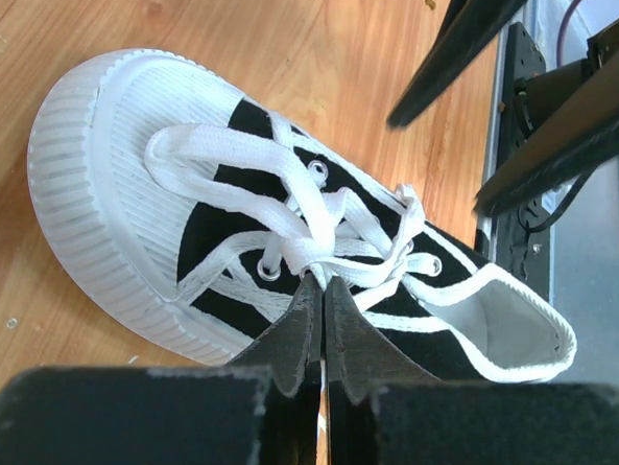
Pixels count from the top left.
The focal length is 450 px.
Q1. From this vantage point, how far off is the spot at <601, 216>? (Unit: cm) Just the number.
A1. 56.1

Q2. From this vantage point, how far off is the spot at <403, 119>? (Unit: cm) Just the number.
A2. 12.3

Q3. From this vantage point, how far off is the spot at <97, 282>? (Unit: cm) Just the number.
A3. 14.0

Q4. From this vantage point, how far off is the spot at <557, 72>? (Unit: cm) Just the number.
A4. 38.6

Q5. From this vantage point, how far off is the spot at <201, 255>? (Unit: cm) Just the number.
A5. 14.4

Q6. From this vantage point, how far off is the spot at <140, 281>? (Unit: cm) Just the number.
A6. 13.7

